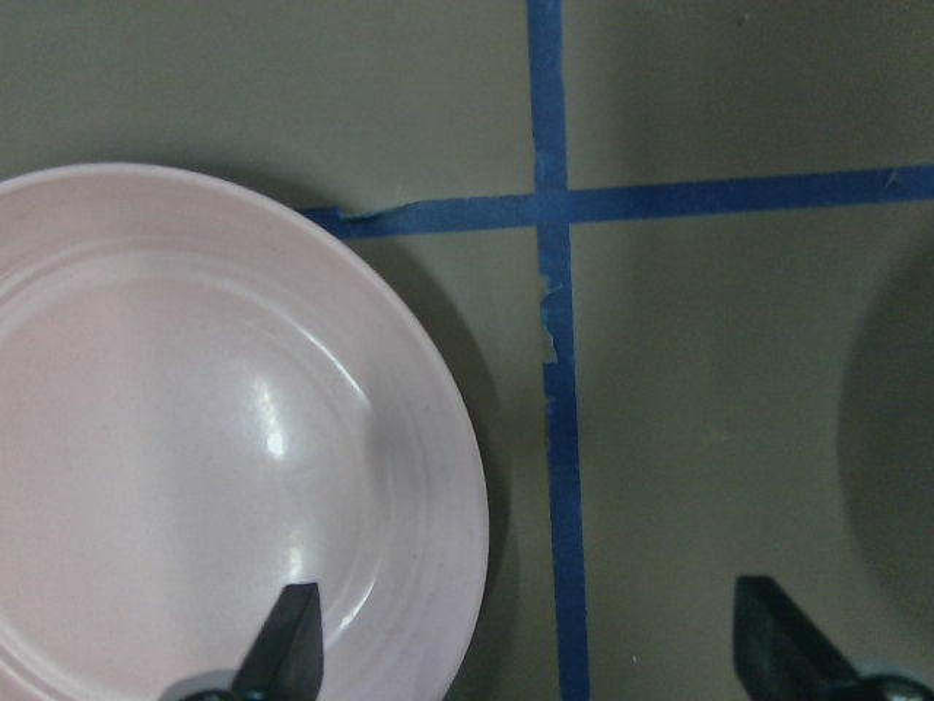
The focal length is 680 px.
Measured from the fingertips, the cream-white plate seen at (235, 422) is 11 cm away.
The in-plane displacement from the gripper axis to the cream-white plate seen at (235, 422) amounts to 9 cm left and 3 cm up.
